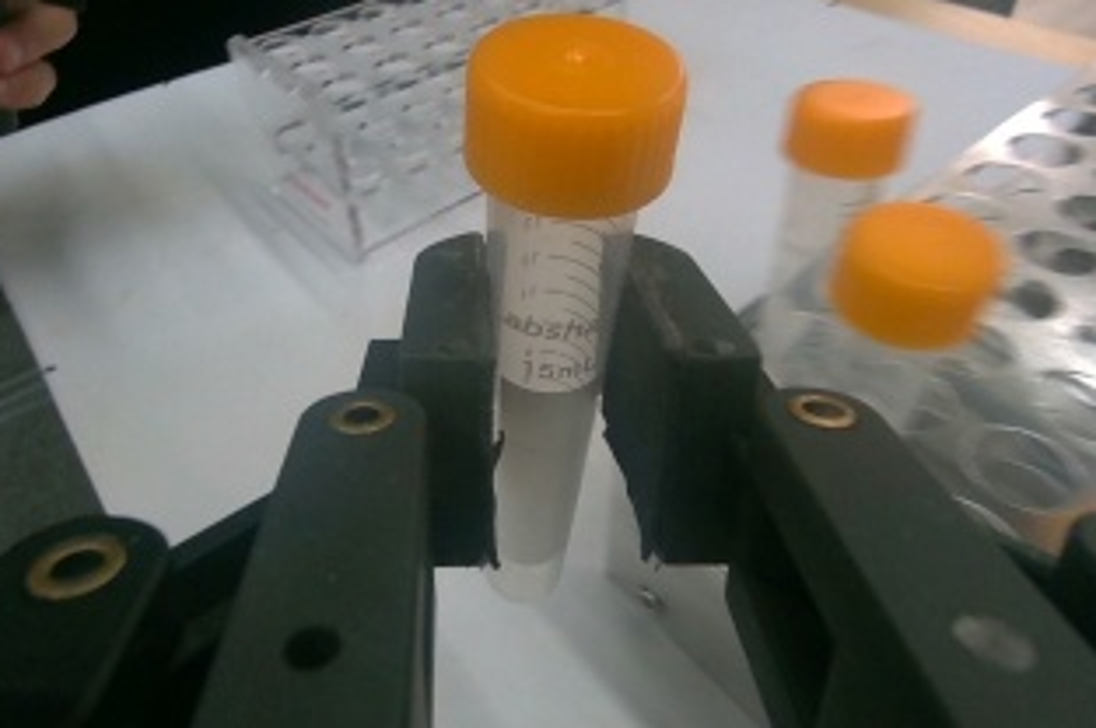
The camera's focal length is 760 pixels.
Would the orange cap seen at (852,113) make it through a 40 mm-wide passage?
(A) Yes
(B) No
(A) Yes
Depth to the orange-capped graduated tube seen at (569,127), please.
(A) 119 mm
(B) 32 mm
(C) 17 mm
(D) 62 mm
(D) 62 mm
